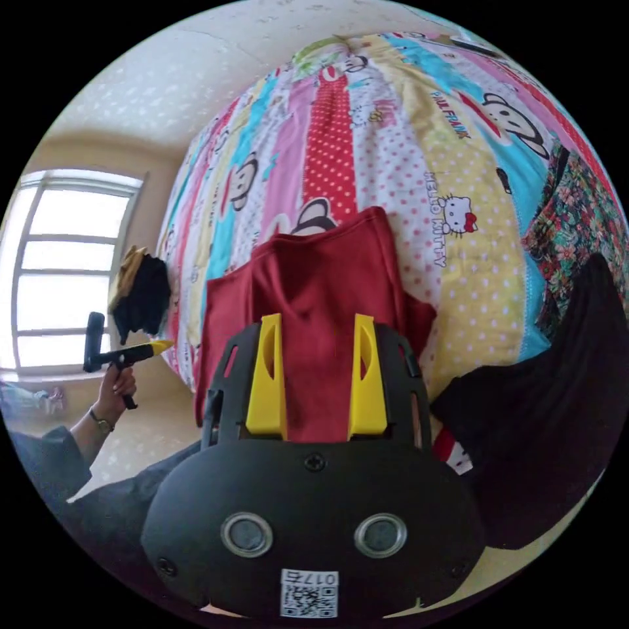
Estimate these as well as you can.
What is the distance between the camera and the point at x=303, y=204? Roughly is fine.
I'd say 293 mm.
Can you tell how far the point at x=441, y=418 is from the camera? Roughly is fine.
Looks like 174 mm.
How far back from the lens is the point at x=177, y=209? Roughly is fine.
The camera is 764 mm from the point at x=177, y=209.
Report the depth value at the point at x=295, y=205. Roughly is fine.
303 mm from the camera.
Give the depth of the point at x=448, y=225 relative to the camera. Roughly is fine.
It's about 172 mm away.
What's the camera depth reading for the point at x=426, y=345? Roughly is fine.
Around 200 mm.
